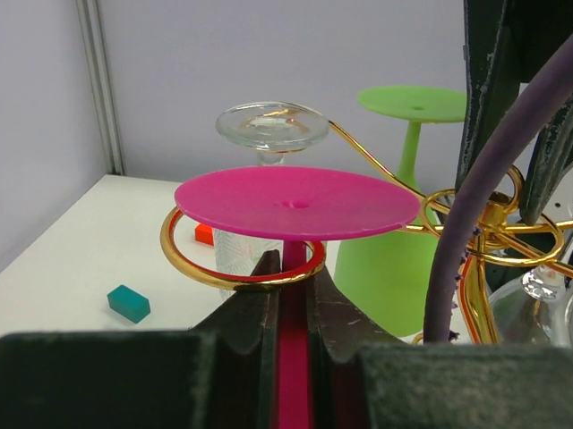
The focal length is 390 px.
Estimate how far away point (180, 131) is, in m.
0.828
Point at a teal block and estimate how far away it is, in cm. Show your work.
Position in the image: (128, 303)
Edges: (110, 292), (147, 314)
Size in pixels = √((147 − 110)² + (314 − 292)²) = 43 px
Real size ≈ 5.7 cm
Distance from the camera = focal length × real size ÷ size in pixels = 390 × 5.7 ÷ 43 = 51.7 cm
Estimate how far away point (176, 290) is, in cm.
55.3
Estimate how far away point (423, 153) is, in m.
0.822
